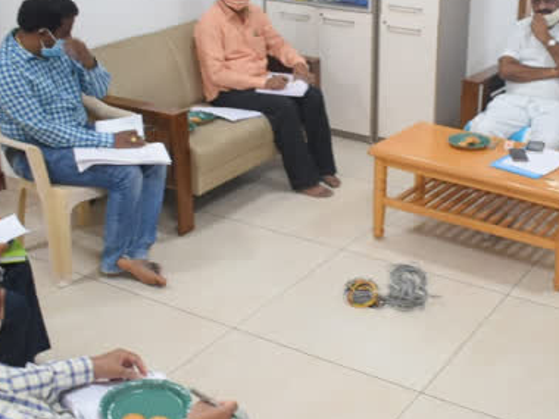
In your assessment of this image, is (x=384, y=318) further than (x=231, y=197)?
No

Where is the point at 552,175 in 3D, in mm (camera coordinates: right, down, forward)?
(1176, -145, 3584)

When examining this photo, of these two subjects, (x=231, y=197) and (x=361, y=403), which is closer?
(x=361, y=403)

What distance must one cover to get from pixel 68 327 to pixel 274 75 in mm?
1882

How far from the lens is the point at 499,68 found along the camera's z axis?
4522 mm

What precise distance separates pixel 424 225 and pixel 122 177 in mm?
1499

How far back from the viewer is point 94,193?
3.71m

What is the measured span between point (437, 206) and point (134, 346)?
156 centimetres

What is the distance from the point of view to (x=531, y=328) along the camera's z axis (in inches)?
131

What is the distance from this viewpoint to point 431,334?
3303 millimetres

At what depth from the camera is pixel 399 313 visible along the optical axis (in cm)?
345

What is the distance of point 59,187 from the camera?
3.65 m

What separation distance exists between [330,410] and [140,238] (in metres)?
1.35

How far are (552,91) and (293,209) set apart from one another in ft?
4.92

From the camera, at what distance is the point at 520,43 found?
450 centimetres

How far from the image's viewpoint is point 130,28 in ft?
15.0

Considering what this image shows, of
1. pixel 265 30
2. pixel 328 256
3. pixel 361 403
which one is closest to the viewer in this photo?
pixel 361 403

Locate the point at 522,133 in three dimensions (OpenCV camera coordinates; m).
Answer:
(1.23, -0.39, 4.21)

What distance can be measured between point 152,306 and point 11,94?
3.35 feet

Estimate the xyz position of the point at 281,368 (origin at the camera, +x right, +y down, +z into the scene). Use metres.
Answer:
(0.01, 0.58, 3.13)

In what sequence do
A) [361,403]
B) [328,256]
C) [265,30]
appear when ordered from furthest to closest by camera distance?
[265,30], [328,256], [361,403]

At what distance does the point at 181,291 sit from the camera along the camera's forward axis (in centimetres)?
368

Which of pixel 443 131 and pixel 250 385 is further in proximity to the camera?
pixel 443 131
